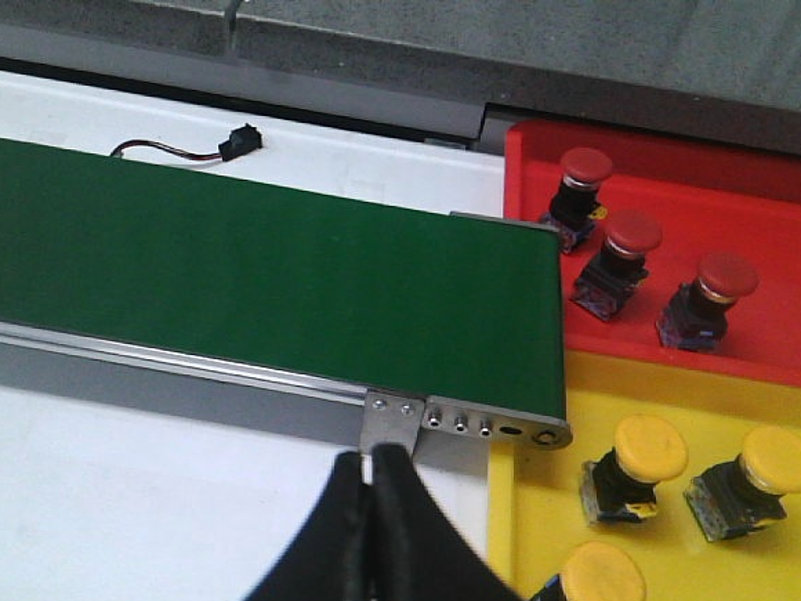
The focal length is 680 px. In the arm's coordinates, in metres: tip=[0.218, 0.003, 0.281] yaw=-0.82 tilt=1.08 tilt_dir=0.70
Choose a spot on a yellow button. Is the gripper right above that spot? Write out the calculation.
Yellow button: pixel (604, 583)
Spot straight below the gripper: below the image
Offset right in the image ≈ 0.118 m
Offset up in the image ≈ 0.059 m
Image right, in the arm's axes = (cos(yaw), sin(yaw)) = (cos(-0.82), sin(-0.82)) = (0.682, -0.731)
Image up, in the arm's axes = (-sin(yaw), cos(yaw)) = (0.731, 0.682)
Move = offset right · image right + offset up · image up = 0.118 · (0.682, -0.731) + 0.059 · (0.731, 0.682) = (0.124, -0.046) m
Goal = tip + move = (0.218, 0.003) + (0.124, -0.046) = (0.342, -0.043) m
Distance to move = √(0.124² + (-0.046)²) = 0.132 m
Lined up (within 0.02 m)? 0.132 ≥ 0.02, so no
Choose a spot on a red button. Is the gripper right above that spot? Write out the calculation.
Red button: pixel (584, 165)
Spot straight below the gripper: below the image
Offset right in the image ≈ 0.172 m
Offset up in the image ≈ 0.356 m
Image right, in the arm's axes = (cos(yaw), sin(yaw)) = (cos(-0.82), sin(-0.82)) = (0.682, -0.731)
Image up, in the arm's axes = (-sin(yaw), cos(yaw)) = (0.731, 0.682)
Move = offset right · image right + offset up · image up = 0.172 · (0.682, -0.731) + 0.356 · (0.731, 0.682) = (0.378, 0.117) m
Goal = tip + move = (0.218, 0.003) + (0.378, 0.117) = (0.596, 0.120) m
Distance to move = √(0.378² + 0.117²) = 0.396 m
Lined up (within 0.02 m)? 0.396 ≥ 0.02, so no
